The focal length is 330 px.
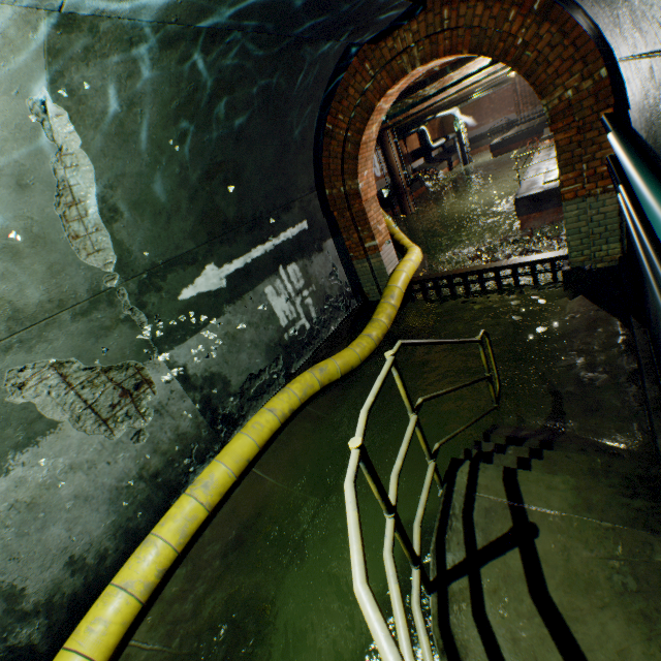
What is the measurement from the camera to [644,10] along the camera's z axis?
1.17 meters

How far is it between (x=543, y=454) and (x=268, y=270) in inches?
173

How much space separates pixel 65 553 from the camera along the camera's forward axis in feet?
10.1

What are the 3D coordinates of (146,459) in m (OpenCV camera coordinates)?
(-2.13, 1.49, 3.83)

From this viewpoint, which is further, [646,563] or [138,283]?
[138,283]

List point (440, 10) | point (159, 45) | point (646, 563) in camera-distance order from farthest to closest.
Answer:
point (440, 10) → point (159, 45) → point (646, 563)

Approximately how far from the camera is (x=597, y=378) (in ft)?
11.9

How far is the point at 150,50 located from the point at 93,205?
145 centimetres

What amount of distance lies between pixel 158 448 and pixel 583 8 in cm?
590

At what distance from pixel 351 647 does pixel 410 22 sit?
7231 millimetres

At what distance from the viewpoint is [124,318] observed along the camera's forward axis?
3.73 m

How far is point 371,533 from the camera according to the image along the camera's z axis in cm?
349

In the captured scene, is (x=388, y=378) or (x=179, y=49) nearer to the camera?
(x=179, y=49)

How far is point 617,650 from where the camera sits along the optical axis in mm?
1515

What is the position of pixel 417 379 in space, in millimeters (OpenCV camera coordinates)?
(1434, 806, 5430)

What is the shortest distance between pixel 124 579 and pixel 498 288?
6938 millimetres

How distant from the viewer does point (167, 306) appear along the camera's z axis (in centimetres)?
413

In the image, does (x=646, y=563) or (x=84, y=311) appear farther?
(x=84, y=311)

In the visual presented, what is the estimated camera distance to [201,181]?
165 inches

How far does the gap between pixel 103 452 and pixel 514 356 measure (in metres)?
5.29

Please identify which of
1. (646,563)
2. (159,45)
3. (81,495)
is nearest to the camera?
(646,563)

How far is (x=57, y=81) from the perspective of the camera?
239cm

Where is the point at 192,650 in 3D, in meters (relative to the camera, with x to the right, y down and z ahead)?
(-1.26, 2.92, 3.02)
